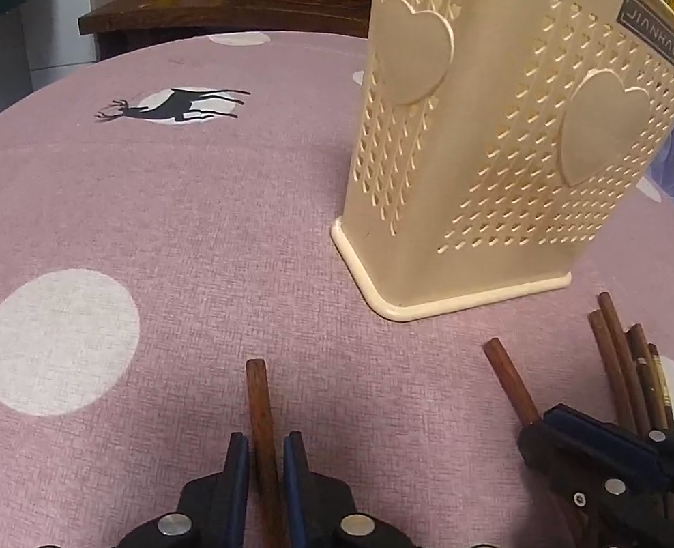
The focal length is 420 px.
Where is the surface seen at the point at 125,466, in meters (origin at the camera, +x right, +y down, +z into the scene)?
(-0.064, 0.058, 0.107)

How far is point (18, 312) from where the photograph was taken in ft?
0.440

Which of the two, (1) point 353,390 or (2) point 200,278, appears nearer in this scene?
(1) point 353,390

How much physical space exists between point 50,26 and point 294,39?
1.815 feet

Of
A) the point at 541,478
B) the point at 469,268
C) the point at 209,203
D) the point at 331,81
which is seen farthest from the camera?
the point at 331,81

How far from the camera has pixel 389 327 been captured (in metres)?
0.166

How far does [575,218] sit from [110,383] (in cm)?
19.9

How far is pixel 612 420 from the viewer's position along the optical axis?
15.8 centimetres

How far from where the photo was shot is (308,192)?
0.711 feet

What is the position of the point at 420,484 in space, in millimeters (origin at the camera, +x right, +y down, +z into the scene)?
(30, 67, 123)

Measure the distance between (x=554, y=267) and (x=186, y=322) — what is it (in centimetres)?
17.5

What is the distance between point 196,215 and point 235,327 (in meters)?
0.069

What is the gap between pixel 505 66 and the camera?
92 mm

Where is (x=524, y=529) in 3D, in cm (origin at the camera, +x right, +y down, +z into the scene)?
(7.1, 8.5, 11.7)

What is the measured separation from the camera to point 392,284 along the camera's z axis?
161 millimetres

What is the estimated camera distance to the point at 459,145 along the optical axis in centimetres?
11.2

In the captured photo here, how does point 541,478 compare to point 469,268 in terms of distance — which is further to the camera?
point 469,268

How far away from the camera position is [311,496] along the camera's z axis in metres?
0.085

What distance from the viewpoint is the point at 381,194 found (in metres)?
0.153

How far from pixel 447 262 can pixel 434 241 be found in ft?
0.054

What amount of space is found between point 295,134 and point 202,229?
0.109 metres

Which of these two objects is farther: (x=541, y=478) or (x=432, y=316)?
(x=432, y=316)

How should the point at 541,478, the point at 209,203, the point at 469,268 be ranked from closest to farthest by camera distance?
the point at 541,478 → the point at 469,268 → the point at 209,203
